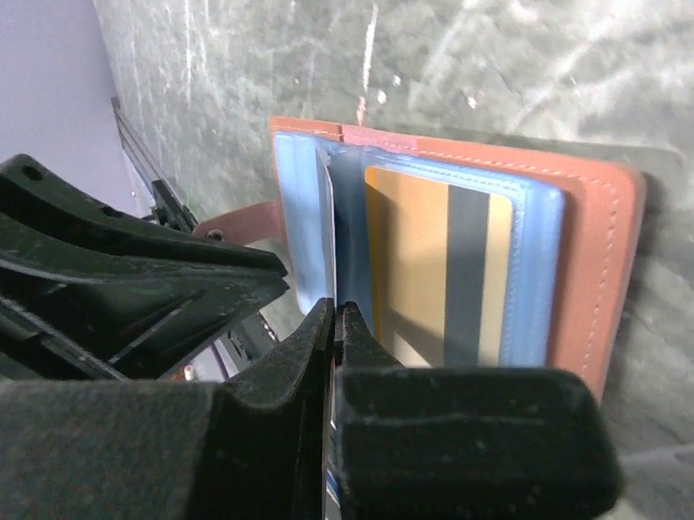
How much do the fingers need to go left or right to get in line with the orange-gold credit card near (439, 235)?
Right: 2.7 centimetres.

